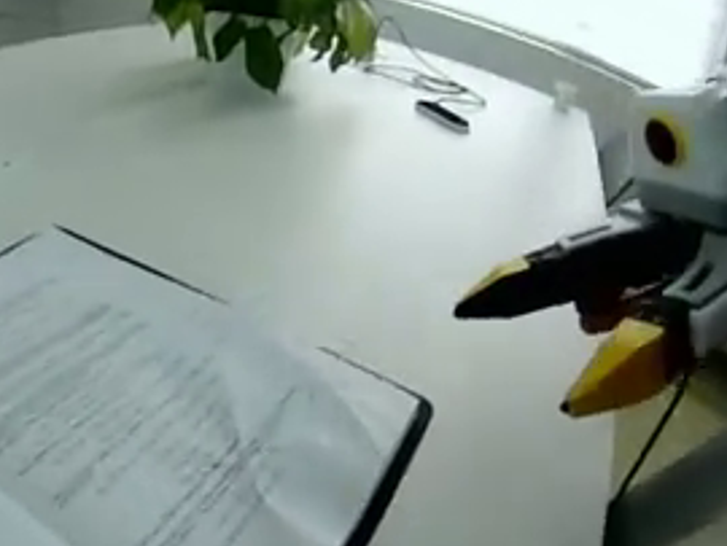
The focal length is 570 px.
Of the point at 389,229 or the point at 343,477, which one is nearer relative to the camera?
the point at 343,477

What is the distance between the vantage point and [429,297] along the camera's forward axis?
453 mm

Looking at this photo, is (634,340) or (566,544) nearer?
(634,340)

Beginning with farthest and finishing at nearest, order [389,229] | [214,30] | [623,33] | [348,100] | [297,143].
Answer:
1. [623,33]
2. [348,100]
3. [214,30]
4. [297,143]
5. [389,229]

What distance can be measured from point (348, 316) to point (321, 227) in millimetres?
129

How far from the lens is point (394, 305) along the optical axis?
429 millimetres

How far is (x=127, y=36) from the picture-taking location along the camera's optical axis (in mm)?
1183

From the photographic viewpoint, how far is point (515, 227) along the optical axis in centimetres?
63.7

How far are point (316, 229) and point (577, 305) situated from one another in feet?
0.85

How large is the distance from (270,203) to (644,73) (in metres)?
2.16

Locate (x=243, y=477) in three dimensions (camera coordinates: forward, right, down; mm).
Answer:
(248, -54, 95)

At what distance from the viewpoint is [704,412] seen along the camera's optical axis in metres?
1.69

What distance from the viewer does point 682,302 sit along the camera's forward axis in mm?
218

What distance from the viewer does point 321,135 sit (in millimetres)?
738

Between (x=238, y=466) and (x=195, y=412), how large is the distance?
0.04 metres

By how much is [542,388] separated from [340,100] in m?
0.67

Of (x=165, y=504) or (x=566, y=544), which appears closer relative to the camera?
(x=165, y=504)

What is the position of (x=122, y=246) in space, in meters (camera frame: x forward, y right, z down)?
(0.405, -0.182, -0.023)

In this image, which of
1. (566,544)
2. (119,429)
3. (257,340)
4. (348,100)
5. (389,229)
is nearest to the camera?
(119,429)

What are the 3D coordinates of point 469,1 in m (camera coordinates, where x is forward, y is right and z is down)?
(2.184, 0.503, -1.137)

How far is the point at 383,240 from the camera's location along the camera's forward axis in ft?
1.69

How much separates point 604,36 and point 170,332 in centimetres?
232.5

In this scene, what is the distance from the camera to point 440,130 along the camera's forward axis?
928 millimetres
